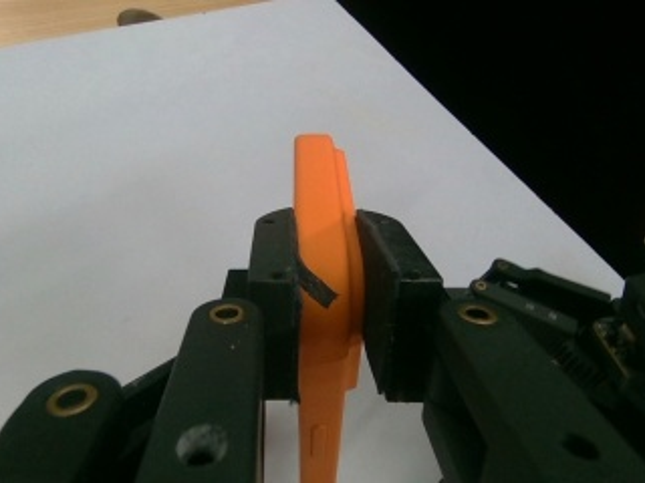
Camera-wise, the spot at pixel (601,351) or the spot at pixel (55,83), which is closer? spot at pixel (601,351)
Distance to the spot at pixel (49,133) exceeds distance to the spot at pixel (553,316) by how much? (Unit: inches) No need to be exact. 2
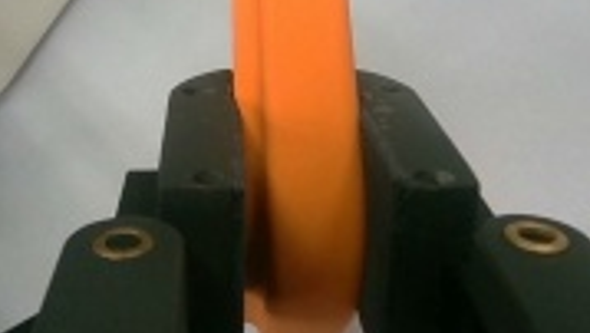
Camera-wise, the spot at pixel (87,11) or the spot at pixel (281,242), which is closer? spot at pixel (281,242)
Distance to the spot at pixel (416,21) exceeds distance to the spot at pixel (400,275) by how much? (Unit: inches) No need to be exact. 7
